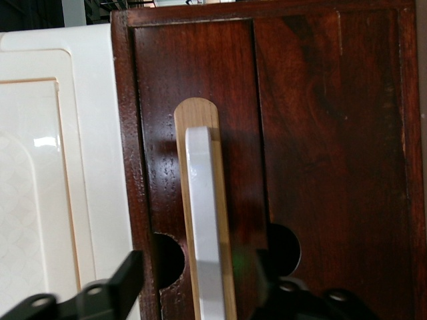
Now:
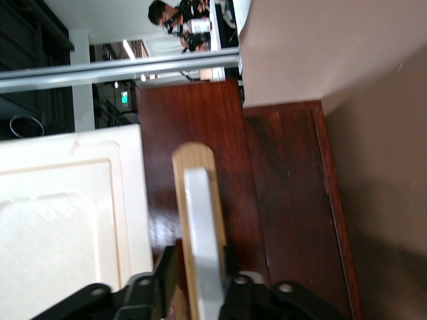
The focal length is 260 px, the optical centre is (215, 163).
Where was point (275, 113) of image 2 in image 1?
[334, 13]
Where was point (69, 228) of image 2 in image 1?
out of view
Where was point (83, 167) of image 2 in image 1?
[11, 89]
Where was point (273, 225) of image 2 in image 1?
[313, 196]
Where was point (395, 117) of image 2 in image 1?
out of view
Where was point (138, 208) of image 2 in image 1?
[103, 160]
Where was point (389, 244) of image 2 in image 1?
out of view
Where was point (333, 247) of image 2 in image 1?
[400, 233]
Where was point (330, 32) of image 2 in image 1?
out of view
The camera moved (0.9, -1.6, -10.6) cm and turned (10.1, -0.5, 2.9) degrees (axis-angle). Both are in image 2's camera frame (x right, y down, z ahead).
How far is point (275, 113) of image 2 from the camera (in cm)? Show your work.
Same point in image 1: (334, 13)
Lens distortion: small
Corrected for the turn = (334, 13) rotated by (-10.1, 0.5, -2.9) degrees = (321, 63)
Parallax in y = 63 - 113 = -50 px
Pixels from centre = 63 - 163 = -100 px
Depth = (focal length × move down - pixels from centre × move ahead) / parallax = (260 × (-1.6) - (-100) × (-10.6)) / (-50) = (-416 - 1060) / (-50) = -1476 / (-50) = 29.5 cm
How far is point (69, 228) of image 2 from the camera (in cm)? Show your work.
Same point in image 1: out of view, so can't triangulate
Depth ≈ 27.9 cm
